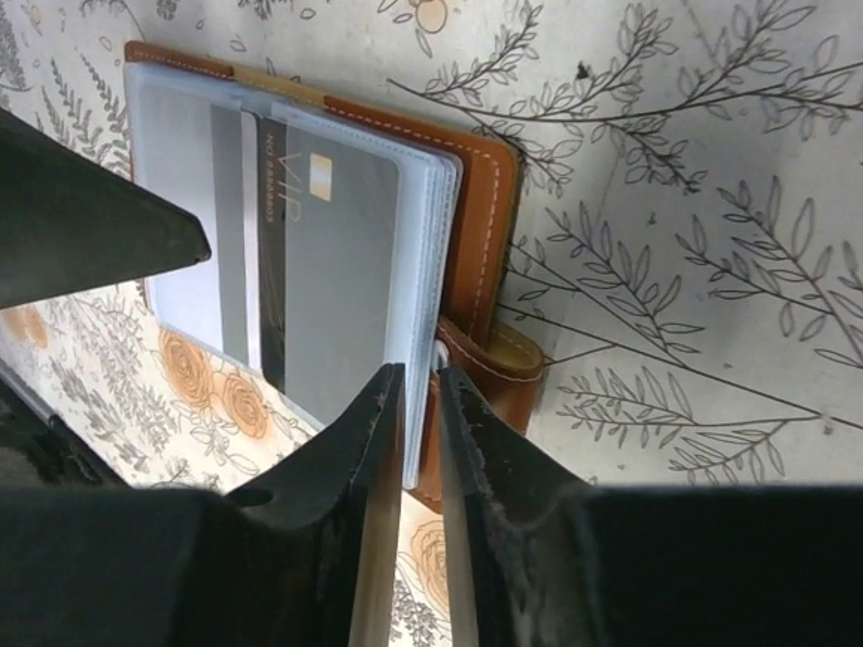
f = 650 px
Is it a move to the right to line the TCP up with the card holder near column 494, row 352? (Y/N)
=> Y
